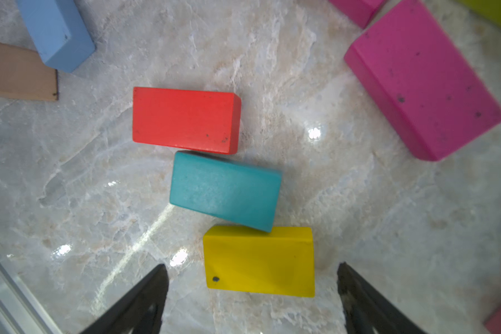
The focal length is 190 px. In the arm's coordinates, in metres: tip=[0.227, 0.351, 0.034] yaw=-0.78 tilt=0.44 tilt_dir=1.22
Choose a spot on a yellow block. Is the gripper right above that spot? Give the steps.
Yellow block: pixel (259, 262)
Where the gripper would land: (259, 266)
Offset right in the image ≈ 0.000 m
Offset up in the image ≈ 0.003 m
Image right, in the arm's axes = (cos(yaw), sin(yaw)) = (cos(-0.78), sin(-0.78)) = (0.711, -0.703)
Image up, in the arm's axes = (-sin(yaw), cos(yaw)) = (0.703, 0.711)
Move = offset right · image right + offset up · image up = 0.000 · (0.711, -0.703) + 0.003 · (0.703, 0.711) = (0.002, 0.002) m
New position = tip + move = (0.227, 0.351) + (0.002, 0.002) = (0.229, 0.353) m
Length of the move = √(0.002² + 0.002²) = 0.003 m
Lined up (within 0.02 m)? 0.003 < 0.02, so yes
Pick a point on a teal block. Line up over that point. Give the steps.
Teal block: pixel (225, 191)
Where the gripper would land: (259, 266)
Offset right in the image ≈ -0.019 m
Offset up in the image ≈ 0.038 m
Image right, in the arm's axes = (cos(yaw), sin(yaw)) = (cos(-0.78), sin(-0.78)) = (0.711, -0.703)
Image up, in the arm's axes = (-sin(yaw), cos(yaw)) = (0.703, 0.711)
Move = offset right · image right + offset up · image up = -0.019 · (0.711, -0.703) + 0.038 · (0.703, 0.711) = (0.013, 0.040) m
New position = tip + move = (0.227, 0.351) + (0.013, 0.040) = (0.240, 0.391) m
Length of the move = √(0.013² + 0.040²) = 0.042 m
Already lined up (within 0.02 m)? 0.042 ≥ 0.02, so no
